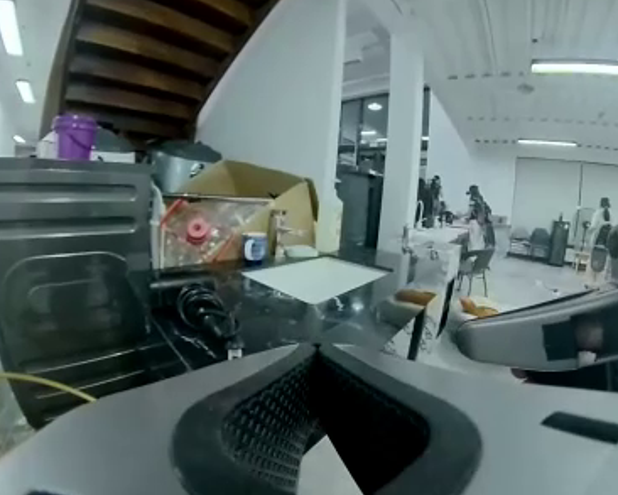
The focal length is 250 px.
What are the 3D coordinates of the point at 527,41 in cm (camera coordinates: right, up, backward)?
(228.7, 207.2, -163.1)

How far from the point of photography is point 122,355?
0.717 meters

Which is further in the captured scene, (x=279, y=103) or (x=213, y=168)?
(x=279, y=103)

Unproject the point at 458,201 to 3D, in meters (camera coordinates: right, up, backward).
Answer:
(3.047, 0.880, -4.692)

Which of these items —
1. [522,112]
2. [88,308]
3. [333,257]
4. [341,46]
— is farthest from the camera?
[522,112]

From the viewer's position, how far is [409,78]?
1832 mm

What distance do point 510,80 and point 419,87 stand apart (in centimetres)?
198.9

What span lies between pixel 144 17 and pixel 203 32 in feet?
1.528

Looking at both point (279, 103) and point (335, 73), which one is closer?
point (335, 73)

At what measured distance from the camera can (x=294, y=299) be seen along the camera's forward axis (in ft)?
1.810

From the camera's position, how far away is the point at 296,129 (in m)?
1.582

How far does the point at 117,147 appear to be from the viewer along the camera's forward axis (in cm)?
114.7

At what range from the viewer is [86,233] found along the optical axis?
0.585 m

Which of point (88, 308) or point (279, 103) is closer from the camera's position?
point (88, 308)

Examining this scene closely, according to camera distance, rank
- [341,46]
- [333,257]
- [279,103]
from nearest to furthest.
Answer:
[333,257], [341,46], [279,103]

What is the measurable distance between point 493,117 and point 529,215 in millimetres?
2246

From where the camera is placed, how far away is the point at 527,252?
14.818 ft

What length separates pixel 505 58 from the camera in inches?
81.04

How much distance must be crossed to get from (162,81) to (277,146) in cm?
124.5

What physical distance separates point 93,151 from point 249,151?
3.750 ft

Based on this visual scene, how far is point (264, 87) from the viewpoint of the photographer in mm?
1757

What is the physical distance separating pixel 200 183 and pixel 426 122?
5.140 metres

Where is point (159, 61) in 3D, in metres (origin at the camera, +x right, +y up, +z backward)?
(-1.208, 1.446, -1.552)
